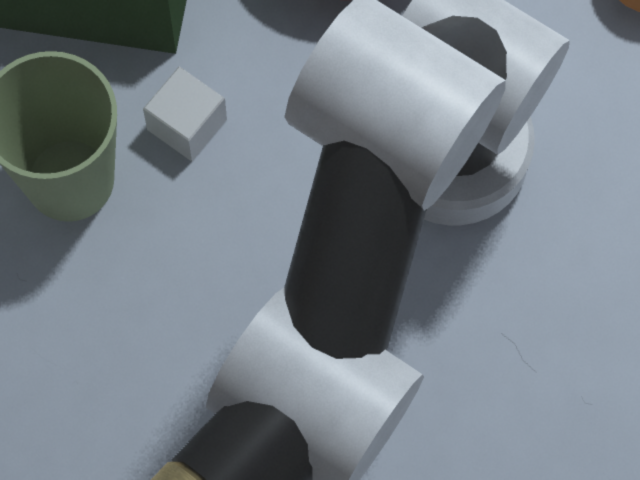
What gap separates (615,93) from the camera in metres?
1.104

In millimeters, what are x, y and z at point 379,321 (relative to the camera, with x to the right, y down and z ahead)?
(28, 38, 827)

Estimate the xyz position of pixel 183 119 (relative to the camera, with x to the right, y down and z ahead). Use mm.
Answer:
(-81, -71, 1057)

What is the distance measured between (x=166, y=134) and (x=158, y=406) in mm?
164

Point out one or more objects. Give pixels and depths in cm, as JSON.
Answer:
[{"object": "cup", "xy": [58, 133], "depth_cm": 107.4}]

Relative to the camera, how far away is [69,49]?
3.639 feet

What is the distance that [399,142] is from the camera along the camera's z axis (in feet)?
2.634

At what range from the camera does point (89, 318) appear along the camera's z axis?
1053mm

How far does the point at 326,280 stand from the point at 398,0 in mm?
351

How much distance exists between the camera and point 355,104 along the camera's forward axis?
80.5cm

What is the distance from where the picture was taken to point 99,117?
1038 mm

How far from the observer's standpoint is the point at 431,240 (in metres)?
1.071

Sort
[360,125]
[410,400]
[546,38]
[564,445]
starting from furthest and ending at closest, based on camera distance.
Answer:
[564,445], [546,38], [410,400], [360,125]

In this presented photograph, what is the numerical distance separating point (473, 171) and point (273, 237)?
127mm

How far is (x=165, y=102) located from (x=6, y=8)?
0.118m

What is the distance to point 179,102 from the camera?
41.76 inches

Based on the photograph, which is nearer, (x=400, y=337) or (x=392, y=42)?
(x=392, y=42)
